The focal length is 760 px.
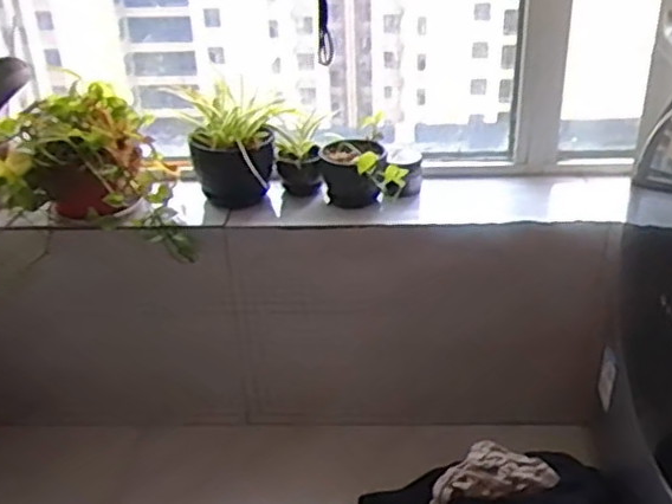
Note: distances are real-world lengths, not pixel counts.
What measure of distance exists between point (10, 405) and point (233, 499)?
430 millimetres

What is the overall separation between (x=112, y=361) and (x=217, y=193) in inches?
13.90

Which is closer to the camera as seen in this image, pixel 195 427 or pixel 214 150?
pixel 214 150

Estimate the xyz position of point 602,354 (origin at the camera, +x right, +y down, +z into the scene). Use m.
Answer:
(0.412, 0.158, 1.168)

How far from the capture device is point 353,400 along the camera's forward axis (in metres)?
1.32

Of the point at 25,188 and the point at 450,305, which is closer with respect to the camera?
the point at 25,188

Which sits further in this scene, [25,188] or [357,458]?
[357,458]

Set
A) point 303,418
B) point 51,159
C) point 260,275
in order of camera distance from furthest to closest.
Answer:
point 303,418
point 260,275
point 51,159

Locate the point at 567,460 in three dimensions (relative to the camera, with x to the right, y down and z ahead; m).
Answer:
(0.332, 0.300, 1.085)

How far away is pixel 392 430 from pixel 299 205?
42.1 centimetres

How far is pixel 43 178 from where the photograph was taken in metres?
1.09

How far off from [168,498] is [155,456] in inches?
3.27

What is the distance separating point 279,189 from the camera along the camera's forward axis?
4.085 feet

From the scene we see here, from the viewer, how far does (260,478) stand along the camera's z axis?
4.156 ft

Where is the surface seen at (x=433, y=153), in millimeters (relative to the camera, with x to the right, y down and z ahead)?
(162, -164, 1257)

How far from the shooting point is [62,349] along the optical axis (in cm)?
130.1

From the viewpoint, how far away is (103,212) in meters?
1.15

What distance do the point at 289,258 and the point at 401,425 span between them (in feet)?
1.22

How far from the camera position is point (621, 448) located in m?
1.11

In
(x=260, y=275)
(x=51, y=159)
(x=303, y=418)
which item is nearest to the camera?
(x=51, y=159)

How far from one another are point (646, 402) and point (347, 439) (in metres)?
0.50

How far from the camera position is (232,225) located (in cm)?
118.9

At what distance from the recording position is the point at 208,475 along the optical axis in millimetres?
1278
